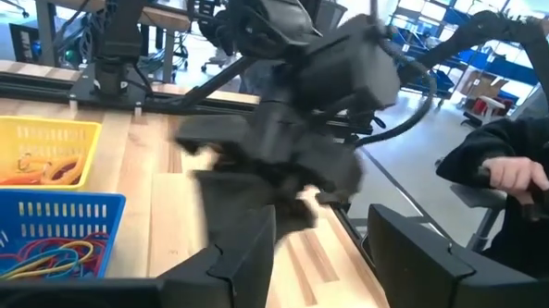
left or right of the gripper, the blue basket @ x=42, y=214?
left
What's the camera's distance to the blue basket @ x=42, y=214 (inches)? Round it. Number only.
12
